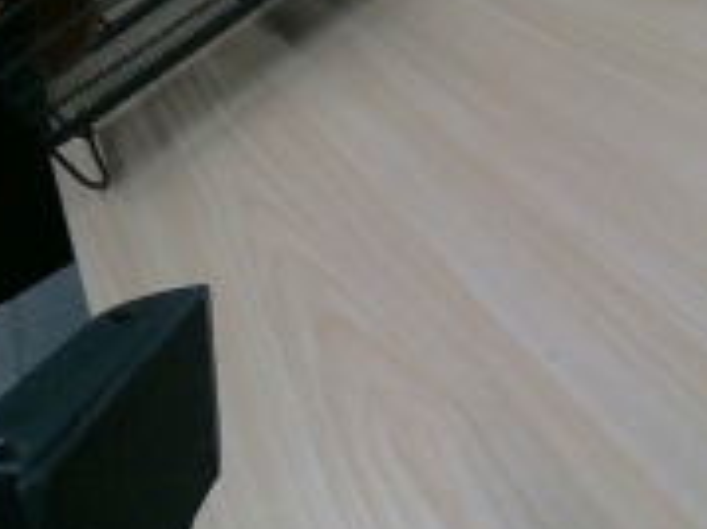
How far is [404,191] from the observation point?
0.889 feet

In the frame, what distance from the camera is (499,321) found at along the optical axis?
0.213 metres

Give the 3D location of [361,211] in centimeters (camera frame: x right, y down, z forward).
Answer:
(0.3, -1.7, 27.5)

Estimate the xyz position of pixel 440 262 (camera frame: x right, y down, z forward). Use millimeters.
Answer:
(25, -1, 239)

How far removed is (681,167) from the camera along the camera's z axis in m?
0.215

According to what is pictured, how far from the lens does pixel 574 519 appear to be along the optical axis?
16.7 centimetres

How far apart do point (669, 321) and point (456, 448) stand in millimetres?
56

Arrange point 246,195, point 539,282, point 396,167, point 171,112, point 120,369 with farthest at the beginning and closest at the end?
point 171,112, point 246,195, point 396,167, point 539,282, point 120,369

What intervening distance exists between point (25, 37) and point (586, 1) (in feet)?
0.866

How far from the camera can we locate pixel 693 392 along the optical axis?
171mm

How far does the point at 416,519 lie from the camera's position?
7.36 inches

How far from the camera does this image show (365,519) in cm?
19.4

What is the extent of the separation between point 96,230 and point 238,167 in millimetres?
69

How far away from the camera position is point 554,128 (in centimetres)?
25.3

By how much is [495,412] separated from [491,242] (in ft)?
0.185

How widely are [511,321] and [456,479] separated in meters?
0.044

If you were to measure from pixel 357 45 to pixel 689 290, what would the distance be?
0.682 ft

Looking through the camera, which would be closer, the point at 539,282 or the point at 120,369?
the point at 120,369

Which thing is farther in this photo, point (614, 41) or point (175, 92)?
point (175, 92)

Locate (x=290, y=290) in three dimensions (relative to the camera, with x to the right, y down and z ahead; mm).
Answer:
(-18, 8, 267)

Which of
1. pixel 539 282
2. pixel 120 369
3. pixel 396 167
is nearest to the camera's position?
pixel 120 369

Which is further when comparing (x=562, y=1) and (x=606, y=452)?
(x=562, y=1)

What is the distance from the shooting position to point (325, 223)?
28.1 cm
